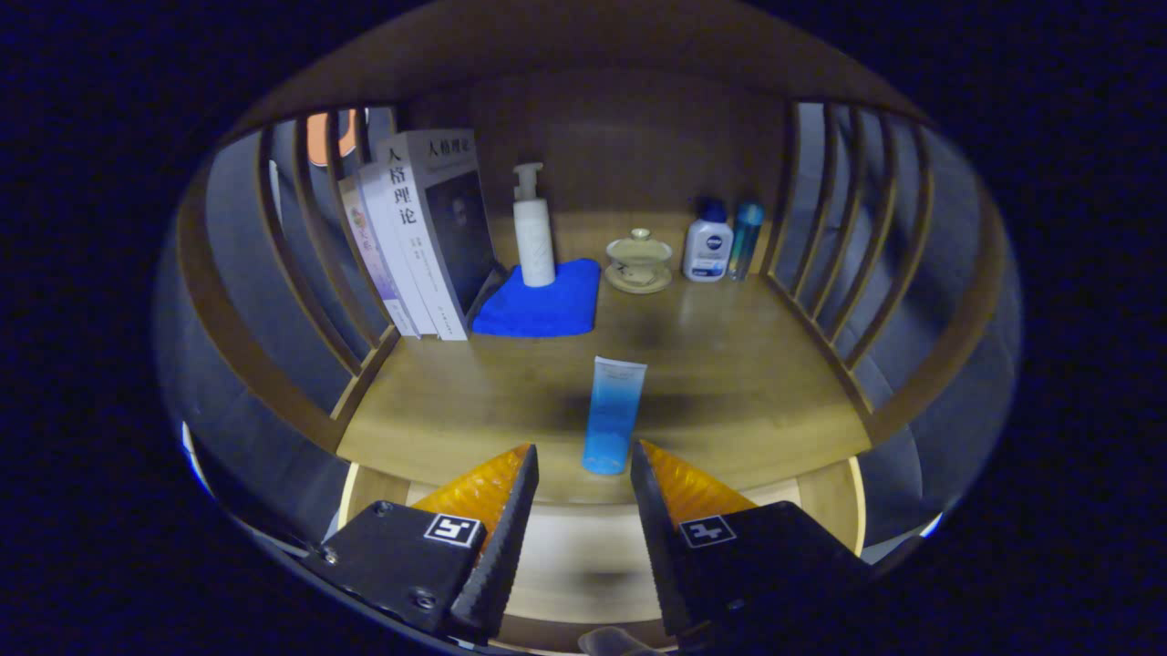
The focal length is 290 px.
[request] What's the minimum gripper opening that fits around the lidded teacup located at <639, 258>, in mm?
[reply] Approx. 73 mm
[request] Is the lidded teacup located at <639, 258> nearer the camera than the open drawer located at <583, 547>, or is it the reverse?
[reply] The open drawer
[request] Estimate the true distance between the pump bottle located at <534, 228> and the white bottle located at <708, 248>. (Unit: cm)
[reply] Approx. 22.4 cm
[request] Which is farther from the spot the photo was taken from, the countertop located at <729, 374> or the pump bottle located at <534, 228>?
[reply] The pump bottle
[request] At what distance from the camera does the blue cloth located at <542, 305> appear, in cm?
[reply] Approx. 32.5 cm
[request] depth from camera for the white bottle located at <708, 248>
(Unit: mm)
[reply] Approx. 352 mm
